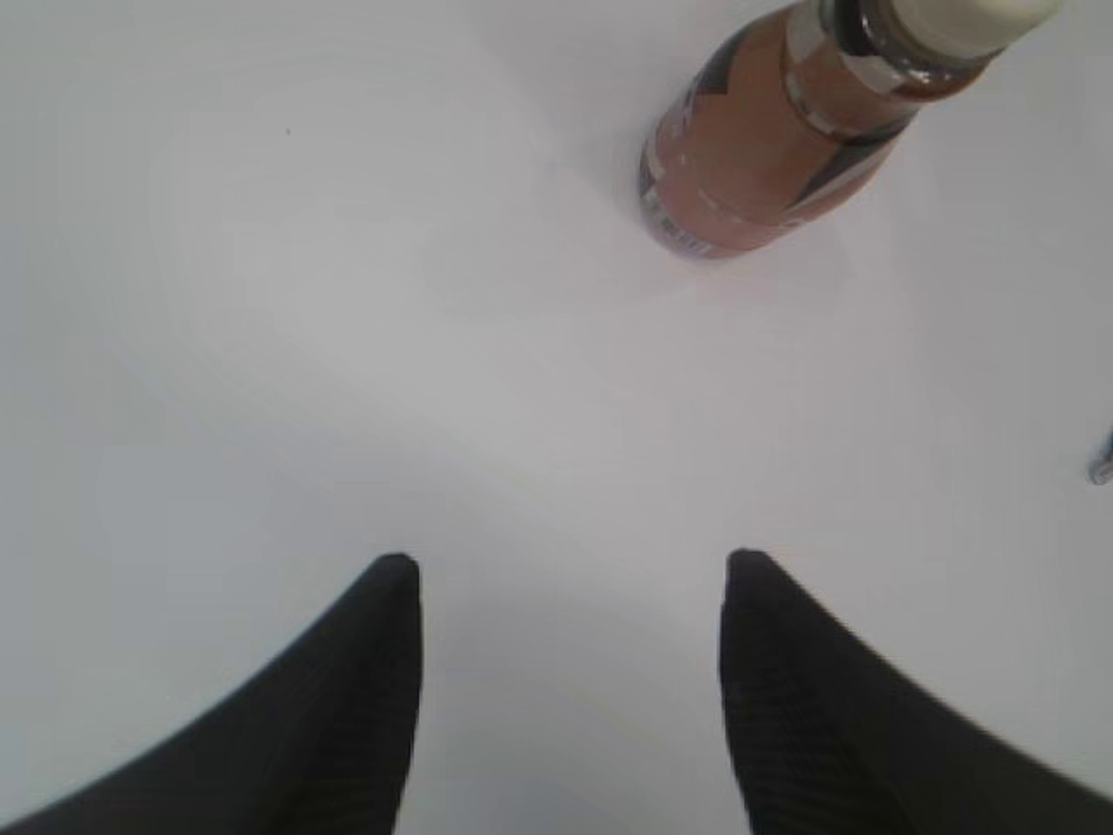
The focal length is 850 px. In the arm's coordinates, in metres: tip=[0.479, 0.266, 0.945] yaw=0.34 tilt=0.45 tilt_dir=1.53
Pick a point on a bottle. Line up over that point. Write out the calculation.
Bottle: pixel (800, 122)
Going straight down, the gripper lands at: (474, 504)
Gap right in the picture ~ 0.068 m
Gap up in the picture ~ 0.100 m
Picture right, in the arm's axes = (cos(yaw), sin(yaw)) = (cos(0.34), sin(0.34)) = (0.943, 0.333)
Picture up, in the arm's axes = (-sin(yaw), cos(yaw)) = (-0.333, 0.943)
Move = gap right * picture right + gap up * picture up = 0.068 * (0.943, 0.333) + 0.100 * (-0.333, 0.943) = (0.031, 0.117) m
Goal = tip + move = (0.479, 0.266) + (0.031, 0.117) = (0.510, 0.383) m
Distance to move = sqrt(0.031**2 + 0.117**2) = 0.121 m
Lined up to begin with (within 0.02 m)? 0.121 >= 0.02, so no
